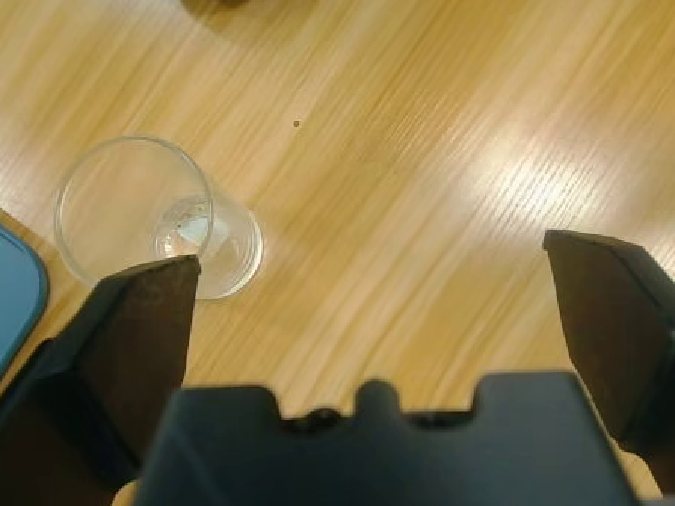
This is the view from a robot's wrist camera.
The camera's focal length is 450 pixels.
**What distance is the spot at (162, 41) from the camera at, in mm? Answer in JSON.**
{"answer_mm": 309}

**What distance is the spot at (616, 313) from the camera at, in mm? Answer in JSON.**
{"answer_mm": 85}

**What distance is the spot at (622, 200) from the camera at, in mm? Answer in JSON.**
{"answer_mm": 257}

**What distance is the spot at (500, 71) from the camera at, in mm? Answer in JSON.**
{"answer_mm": 277}

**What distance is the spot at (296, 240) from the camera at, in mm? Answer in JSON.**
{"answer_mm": 281}

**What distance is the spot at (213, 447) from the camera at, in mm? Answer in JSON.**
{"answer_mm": 51}

